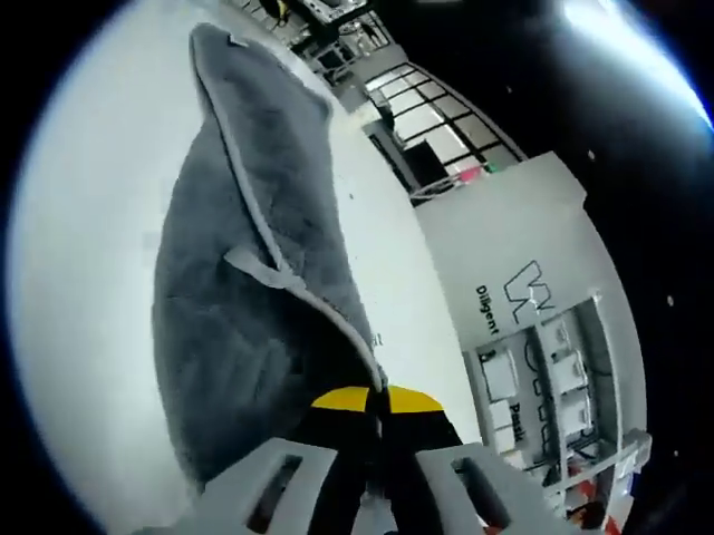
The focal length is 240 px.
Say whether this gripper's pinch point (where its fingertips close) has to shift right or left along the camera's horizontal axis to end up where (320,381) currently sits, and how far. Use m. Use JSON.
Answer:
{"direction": "left", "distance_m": 0.038}

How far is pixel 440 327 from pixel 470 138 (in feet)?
13.376

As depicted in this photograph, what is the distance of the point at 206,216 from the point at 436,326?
1.573ft

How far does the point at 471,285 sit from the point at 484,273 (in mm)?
197

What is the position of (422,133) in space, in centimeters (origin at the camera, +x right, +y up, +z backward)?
(100.7, 278.3, -383.5)

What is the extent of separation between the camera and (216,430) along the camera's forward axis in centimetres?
6.7

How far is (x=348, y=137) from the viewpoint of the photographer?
476mm

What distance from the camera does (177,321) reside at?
2.90 inches

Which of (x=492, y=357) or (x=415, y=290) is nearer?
(x=415, y=290)

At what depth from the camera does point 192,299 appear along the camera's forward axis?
0.084 meters

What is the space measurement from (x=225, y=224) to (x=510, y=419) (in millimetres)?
2170

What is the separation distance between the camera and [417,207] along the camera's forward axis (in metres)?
2.730

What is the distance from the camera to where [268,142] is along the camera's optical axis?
0.163 metres

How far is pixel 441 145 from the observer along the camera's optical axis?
356.1 cm

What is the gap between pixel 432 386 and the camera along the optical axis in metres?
0.326

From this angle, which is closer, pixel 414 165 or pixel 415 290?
pixel 415 290

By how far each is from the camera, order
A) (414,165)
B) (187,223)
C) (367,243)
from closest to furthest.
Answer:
(187,223), (367,243), (414,165)

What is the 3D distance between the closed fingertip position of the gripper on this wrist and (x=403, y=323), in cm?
19.3

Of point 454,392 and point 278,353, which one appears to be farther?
point 454,392

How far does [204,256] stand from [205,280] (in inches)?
0.50

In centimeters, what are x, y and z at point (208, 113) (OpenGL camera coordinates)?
(-12.5, 12.8, -11.6)

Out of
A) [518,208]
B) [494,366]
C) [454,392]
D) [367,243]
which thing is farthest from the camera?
[518,208]

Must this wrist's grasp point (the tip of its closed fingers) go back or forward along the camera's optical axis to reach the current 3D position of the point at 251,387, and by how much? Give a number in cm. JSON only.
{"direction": "back", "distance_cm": 3.8}

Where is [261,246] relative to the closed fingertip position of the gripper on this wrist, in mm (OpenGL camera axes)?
(-79, 75, -9)

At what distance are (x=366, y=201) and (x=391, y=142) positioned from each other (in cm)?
201.4

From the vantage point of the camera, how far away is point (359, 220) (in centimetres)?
31.8

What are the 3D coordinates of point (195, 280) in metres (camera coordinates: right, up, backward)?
(-0.081, -0.001, -0.088)
